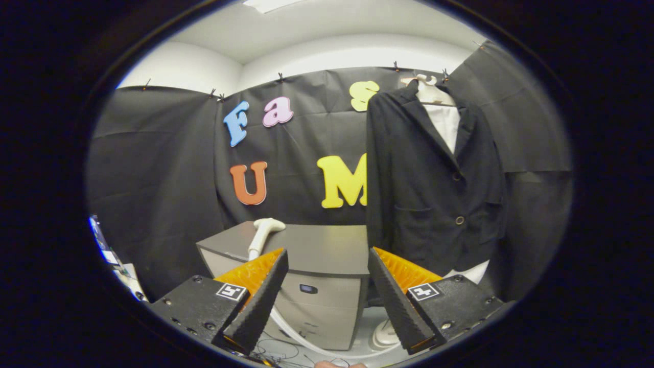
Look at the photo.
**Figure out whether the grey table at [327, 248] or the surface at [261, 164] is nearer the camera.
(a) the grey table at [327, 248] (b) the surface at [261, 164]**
(a)

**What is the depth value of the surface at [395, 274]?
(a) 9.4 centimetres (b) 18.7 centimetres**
(a)

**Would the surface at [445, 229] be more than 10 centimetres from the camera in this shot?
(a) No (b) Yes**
(b)

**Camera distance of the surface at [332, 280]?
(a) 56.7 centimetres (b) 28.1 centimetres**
(b)

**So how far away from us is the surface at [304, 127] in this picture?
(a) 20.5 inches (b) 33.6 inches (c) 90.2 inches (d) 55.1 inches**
(b)

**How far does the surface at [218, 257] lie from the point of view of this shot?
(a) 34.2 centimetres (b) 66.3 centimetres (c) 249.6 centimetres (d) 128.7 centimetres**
(a)

